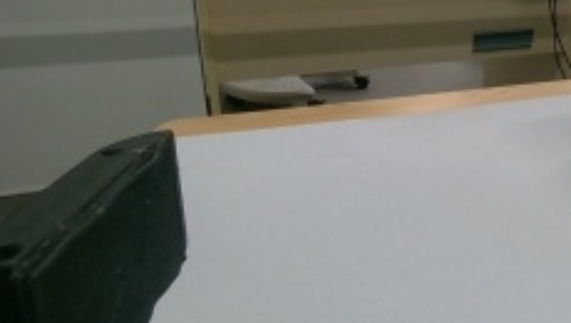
Query: camera to the point at (6, 68) distance pls
(a) 55.5 in
(b) 25.4 in
(c) 121.2 in
(d) 264.7 in
Result: (a) 55.5 in
Query: whats closer to the camera the point at (502, 187) or the point at (395, 40)
(a) the point at (395, 40)
(b) the point at (502, 187)
Result: (b) the point at (502, 187)
Query: I want to know how far the wooden desk near (400, 6) is from the point at (6, 68).
(a) 40.1 in
(b) 85.1 in
Result: (a) 40.1 in
Query: Work out how far the point at (58, 254) is from the point at (395, 40).
(a) 61.4 in
(b) 36.5 in
Result: (a) 61.4 in
Query: Next: the point at (58, 254) or the wooden desk near (400, 6), which is closer to the camera?
(a) the wooden desk near (400, 6)
(b) the point at (58, 254)
Result: (b) the point at (58, 254)
Query: I want to know how far the point at (336, 291) is from the camera.
(a) 44.6 in
(b) 22.2 in
(c) 11.0 in
(d) 5.5 in
Result: (c) 11.0 in
